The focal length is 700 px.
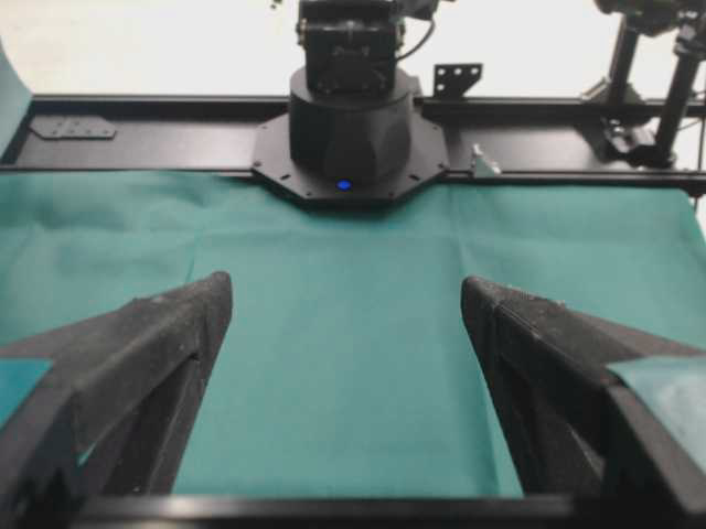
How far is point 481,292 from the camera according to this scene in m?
0.155

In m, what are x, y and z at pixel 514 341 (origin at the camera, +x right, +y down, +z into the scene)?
(0.034, 0.016, 0.135)

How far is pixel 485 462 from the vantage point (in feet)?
1.452

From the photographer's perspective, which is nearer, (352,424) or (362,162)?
(352,424)

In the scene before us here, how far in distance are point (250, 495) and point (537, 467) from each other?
328mm

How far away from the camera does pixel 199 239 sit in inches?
24.55

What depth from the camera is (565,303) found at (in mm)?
562

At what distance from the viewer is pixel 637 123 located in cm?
80.6

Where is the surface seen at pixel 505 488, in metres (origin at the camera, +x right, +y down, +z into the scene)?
(0.101, 0.139, 0.427)

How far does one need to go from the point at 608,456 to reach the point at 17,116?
810 millimetres

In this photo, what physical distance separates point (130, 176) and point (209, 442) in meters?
0.330

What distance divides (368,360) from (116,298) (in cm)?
21.2

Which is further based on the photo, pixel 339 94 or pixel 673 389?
pixel 339 94

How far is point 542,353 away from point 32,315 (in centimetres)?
50.8

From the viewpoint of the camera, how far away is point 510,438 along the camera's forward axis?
140mm

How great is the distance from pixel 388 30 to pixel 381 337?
281mm

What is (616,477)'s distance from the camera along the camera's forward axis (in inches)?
3.79

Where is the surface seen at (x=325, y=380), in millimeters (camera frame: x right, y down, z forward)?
(-10, 85, 497)

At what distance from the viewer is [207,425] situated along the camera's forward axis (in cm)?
46.5

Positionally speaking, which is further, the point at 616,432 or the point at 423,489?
the point at 423,489

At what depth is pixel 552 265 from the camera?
1.968 feet

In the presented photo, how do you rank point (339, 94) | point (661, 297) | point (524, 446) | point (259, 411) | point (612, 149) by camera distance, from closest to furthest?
point (524, 446), point (259, 411), point (661, 297), point (339, 94), point (612, 149)

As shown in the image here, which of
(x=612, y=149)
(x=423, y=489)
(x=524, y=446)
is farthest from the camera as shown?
(x=612, y=149)
